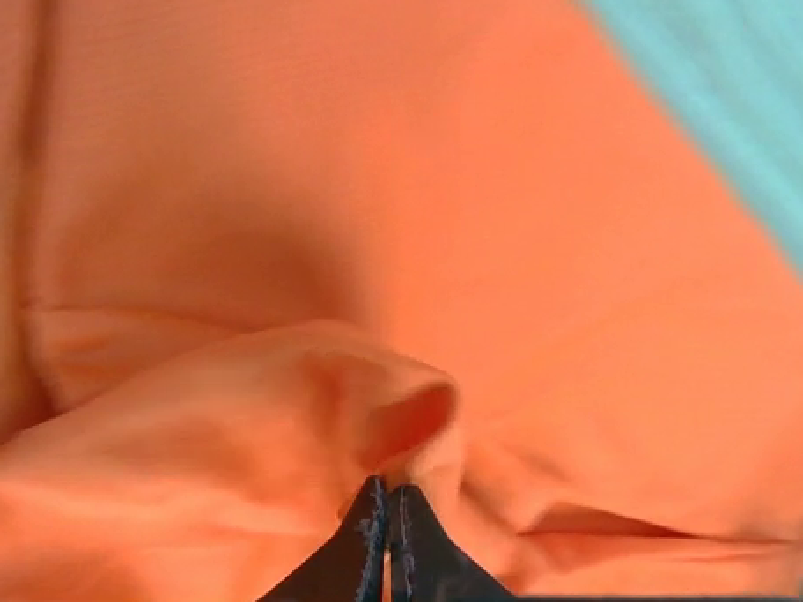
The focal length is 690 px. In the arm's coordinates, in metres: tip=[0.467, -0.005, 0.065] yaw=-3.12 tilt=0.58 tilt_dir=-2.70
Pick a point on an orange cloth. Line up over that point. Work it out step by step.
Orange cloth: pixel (254, 240)
Where the gripper would land: (367, 457)
Gap right in the picture ~ -0.009 m
Gap up in the picture ~ 0.041 m
Picture right, in the arm's axes = (cos(yaw), sin(yaw)) = (cos(-3.12), sin(-3.12)) = (-1.000, -0.022)
Picture up, in the arm's axes = (-sin(yaw), cos(yaw)) = (0.022, -1.000)
Move = gap right * picture right + gap up * picture up = -0.009 * (-1.000, -0.022) + 0.041 * (0.022, -1.000) = (0.010, -0.041) m
Target = tip + move = (0.467, -0.005) + (0.010, -0.041) = (0.477, -0.046) m
Length of the move = sqrt(0.010**2 + (-0.041)**2) = 0.042 m
Already lined up (within 0.02 m)? 0.042 >= 0.02, so no
